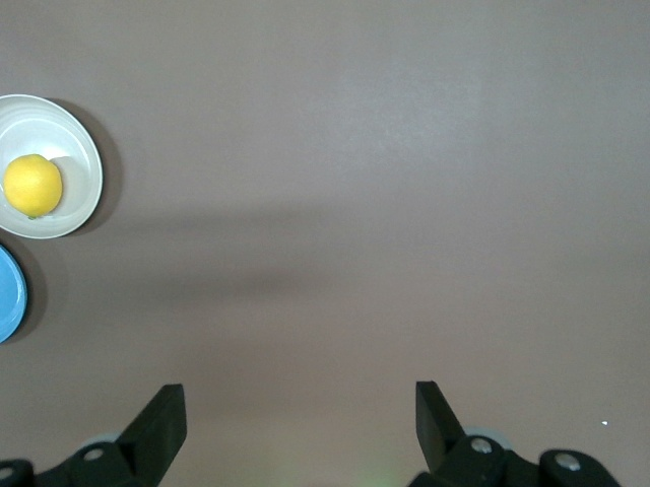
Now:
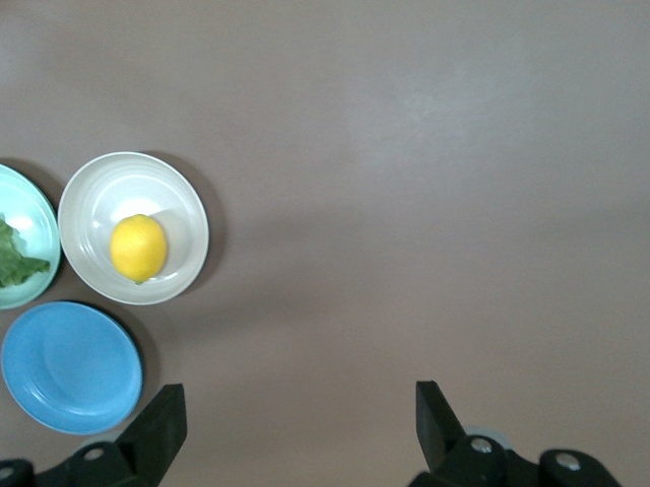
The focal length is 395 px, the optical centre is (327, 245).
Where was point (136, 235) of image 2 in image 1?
[30, 173]
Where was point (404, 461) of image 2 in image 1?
[257, 410]
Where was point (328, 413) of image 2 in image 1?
[195, 360]
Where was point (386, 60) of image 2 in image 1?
[281, 56]
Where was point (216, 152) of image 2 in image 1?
[121, 111]
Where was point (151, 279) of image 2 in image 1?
[46, 217]
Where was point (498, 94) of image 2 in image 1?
[372, 103]
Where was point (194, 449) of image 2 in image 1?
[69, 379]
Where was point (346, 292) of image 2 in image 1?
[223, 255]
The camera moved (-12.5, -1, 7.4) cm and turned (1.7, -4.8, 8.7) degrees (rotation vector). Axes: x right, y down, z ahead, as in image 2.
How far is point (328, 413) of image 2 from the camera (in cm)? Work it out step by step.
Match in image 1: (195, 360)
Lens distortion: small
With the camera's turn undone = (195, 360) rotated by (-1.7, 4.8, -8.7) degrees = (249, 386)
Disparity in x = 249 - 328 = -79 px
Pixels from centre = 249 - 327 = -78 px
Depth = (focal length × move right - pixels from centre × move ahead) / disparity = (395 × (-12.5) - (-78) × 7.4) / (-79) = (-4937.5 - (-577.2)) / (-79) = -4360.3 / (-79) = 55.2 cm
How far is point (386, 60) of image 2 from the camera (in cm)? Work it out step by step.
Match in image 1: (281, 56)
Lens distortion: small
With the camera's turn undone = (281, 56) rotated by (-1.7, 4.8, -8.7) degrees = (288, 78)
Disparity in x = 288 - 386 = -98 px
Pixels from centre = 288 - 327 = -39 px
Depth = (focal length × move right - pixels from centre × move ahead) / disparity = (395 × (-12.5) - (-39) × 7.4) / (-98) = (-4937.5 - (-288.6)) / (-98) = -4648.9 / (-98) = 47.4 cm
